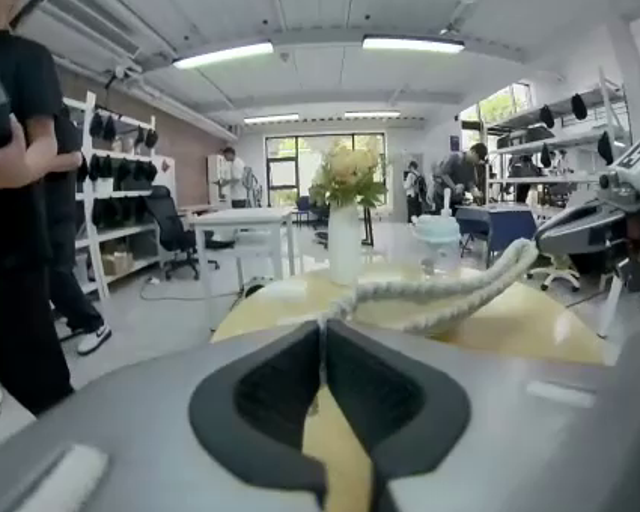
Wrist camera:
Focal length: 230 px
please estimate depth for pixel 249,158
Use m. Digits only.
4.70
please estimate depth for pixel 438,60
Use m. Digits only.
2.38
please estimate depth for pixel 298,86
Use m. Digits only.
3.39
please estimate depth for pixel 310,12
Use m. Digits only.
1.56
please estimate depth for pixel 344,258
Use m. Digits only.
0.49
